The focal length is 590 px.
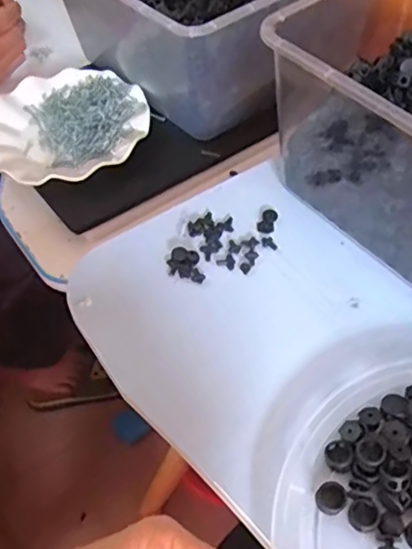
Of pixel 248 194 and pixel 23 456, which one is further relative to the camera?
pixel 23 456

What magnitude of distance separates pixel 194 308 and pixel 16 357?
671mm

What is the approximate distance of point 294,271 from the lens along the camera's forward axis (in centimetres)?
45.3

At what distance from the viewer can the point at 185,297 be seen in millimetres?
442

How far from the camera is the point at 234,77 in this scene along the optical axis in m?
0.583

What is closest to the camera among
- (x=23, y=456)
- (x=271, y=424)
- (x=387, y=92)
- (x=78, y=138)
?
(x=271, y=424)

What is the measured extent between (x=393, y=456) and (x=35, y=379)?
0.911 meters

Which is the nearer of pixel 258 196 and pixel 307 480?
pixel 307 480

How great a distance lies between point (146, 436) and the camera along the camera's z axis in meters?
1.109

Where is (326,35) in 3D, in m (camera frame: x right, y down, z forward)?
(0.130, -0.257, 0.630)

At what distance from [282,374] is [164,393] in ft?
0.269

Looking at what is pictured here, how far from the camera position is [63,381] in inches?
44.83

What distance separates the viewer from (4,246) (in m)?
0.782

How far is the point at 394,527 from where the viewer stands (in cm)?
33.1

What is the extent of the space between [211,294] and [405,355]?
143mm

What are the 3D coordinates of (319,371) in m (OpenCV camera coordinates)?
(0.077, 0.066, 0.404)

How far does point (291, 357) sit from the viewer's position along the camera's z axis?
16.26 inches

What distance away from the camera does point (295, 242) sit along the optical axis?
469mm

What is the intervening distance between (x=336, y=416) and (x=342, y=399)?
0.012 metres

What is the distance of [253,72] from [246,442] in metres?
0.388

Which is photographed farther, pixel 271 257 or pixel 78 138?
pixel 78 138

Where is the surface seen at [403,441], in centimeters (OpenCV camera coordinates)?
(11.9, 10.1, 35.9)

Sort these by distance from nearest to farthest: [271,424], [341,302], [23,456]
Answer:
[271,424] < [341,302] < [23,456]
